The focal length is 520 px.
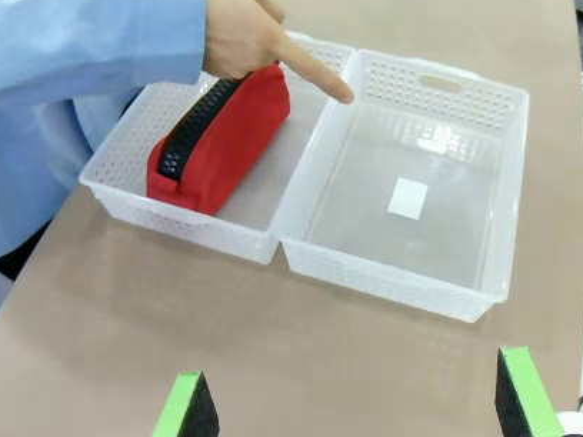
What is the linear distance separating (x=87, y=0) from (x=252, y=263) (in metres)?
0.302

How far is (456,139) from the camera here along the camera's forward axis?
0.617 m

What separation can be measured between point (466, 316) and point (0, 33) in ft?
1.538

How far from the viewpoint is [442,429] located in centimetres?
42.7

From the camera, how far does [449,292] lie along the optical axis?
1.424 feet

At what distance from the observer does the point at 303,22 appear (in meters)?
0.764

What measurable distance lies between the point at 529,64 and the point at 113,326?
672mm

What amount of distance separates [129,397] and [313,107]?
1.341 ft

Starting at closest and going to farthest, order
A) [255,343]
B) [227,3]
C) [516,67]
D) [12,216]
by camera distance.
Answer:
[227,3], [255,343], [12,216], [516,67]

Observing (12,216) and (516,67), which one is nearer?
(12,216)

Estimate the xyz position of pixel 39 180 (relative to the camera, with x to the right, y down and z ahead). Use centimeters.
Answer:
(-30.0, -4.6, 56.8)

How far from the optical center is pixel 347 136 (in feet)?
2.046

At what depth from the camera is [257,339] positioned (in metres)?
0.484

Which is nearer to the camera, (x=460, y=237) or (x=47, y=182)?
(x=460, y=237)

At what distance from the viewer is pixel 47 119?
1.813 ft

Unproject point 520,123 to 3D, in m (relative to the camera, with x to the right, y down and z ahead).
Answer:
(0.257, -0.108, 0.539)

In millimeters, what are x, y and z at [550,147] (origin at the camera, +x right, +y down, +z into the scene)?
(335, -93, 613)

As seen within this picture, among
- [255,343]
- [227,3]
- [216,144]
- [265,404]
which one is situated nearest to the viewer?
[227,3]

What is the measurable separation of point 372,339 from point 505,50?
0.513 metres

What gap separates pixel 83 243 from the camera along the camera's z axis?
1.802ft

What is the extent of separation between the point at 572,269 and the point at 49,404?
0.564 meters

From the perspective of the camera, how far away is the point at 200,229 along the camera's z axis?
502 mm
